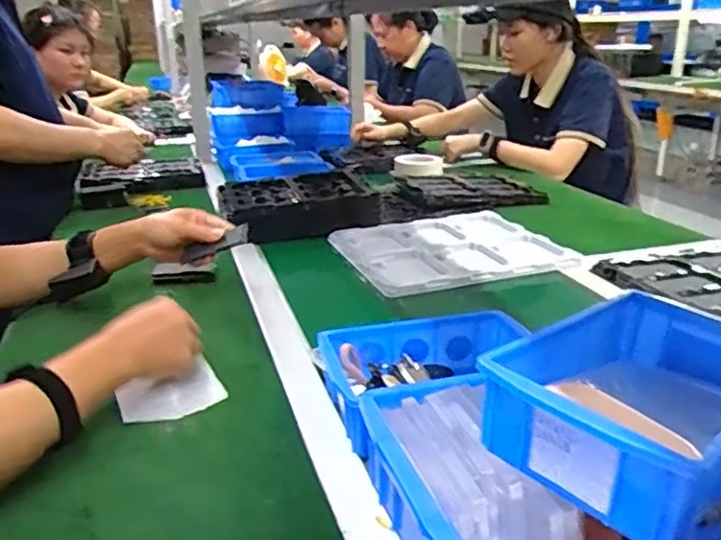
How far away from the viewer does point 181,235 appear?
2.772 ft

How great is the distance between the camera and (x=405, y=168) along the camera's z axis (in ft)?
5.29

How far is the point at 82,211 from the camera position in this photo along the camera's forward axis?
136.5 cm

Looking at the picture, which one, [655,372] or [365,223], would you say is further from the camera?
[365,223]

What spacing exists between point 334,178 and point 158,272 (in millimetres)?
471

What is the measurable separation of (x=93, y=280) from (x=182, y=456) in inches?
14.31

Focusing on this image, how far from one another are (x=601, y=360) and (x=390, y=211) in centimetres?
83.2

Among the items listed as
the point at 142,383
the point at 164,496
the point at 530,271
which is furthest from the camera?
the point at 530,271

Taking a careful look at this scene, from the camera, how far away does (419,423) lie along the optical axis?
18.82 inches

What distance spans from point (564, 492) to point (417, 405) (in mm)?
139

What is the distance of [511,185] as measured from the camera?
4.856 feet

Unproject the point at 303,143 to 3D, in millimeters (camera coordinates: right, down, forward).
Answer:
(-169, -374, 1904)

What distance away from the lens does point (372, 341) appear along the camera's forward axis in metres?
0.66

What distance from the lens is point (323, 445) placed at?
83.5cm

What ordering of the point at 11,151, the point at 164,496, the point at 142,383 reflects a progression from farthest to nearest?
1. the point at 11,151
2. the point at 142,383
3. the point at 164,496

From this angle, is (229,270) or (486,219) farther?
(486,219)

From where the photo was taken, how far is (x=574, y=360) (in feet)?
1.49

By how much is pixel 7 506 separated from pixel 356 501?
1.446ft

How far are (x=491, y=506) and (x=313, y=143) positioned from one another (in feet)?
5.16

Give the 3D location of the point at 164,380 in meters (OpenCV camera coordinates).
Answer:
(-0.201, 0.113, 0.660)

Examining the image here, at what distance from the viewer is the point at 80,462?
53.8 cm

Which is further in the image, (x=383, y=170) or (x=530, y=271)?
(x=383, y=170)

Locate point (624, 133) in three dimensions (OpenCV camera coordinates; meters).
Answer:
(0.723, -0.373, 1.772)
